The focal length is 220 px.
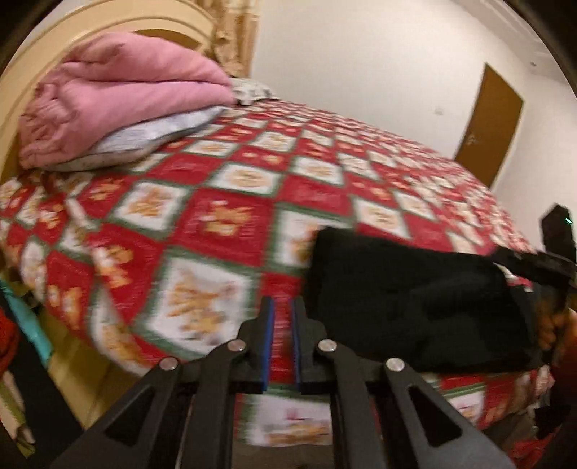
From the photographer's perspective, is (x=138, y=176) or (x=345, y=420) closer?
(x=345, y=420)

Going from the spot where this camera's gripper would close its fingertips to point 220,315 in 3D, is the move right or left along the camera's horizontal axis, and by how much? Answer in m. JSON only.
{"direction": "left", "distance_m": 0.048}

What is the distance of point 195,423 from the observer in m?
0.041

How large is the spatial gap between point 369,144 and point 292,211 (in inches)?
23.70

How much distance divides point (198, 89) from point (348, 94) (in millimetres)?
2000

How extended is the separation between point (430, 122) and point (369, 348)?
2.715m

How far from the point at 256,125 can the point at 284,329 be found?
0.546 meters

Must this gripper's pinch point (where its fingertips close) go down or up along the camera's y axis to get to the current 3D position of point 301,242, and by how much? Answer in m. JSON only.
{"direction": "up", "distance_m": 0.039}

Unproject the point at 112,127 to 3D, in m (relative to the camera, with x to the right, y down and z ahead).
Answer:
(-0.251, -0.176, 0.219)

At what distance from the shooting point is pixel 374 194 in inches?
13.67

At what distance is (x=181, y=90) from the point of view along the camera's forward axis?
330 mm

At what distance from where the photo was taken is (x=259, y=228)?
0.226 m

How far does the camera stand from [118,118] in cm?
21.8

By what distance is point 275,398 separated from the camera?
138 mm

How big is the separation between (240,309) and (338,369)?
0.119 metres

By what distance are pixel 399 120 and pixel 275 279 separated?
2501mm

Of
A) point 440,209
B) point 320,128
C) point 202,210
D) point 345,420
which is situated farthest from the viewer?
point 320,128

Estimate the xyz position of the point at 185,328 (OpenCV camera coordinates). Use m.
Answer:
(-0.076, 0.065, 0.154)

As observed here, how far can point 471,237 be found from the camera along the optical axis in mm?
355

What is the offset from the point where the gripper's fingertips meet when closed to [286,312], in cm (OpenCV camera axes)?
(0.4, 1.9, 4.5)

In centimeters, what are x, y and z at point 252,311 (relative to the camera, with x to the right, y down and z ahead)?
(-2.3, 5.2, 17.1)

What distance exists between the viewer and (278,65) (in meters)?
1.614

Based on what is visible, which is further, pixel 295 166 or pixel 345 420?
pixel 295 166

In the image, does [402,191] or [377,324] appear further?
[402,191]

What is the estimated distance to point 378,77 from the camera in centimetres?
158.1

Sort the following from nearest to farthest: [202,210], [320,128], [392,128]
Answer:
[202,210]
[320,128]
[392,128]

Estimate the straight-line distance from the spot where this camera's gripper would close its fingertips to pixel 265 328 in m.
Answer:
0.040
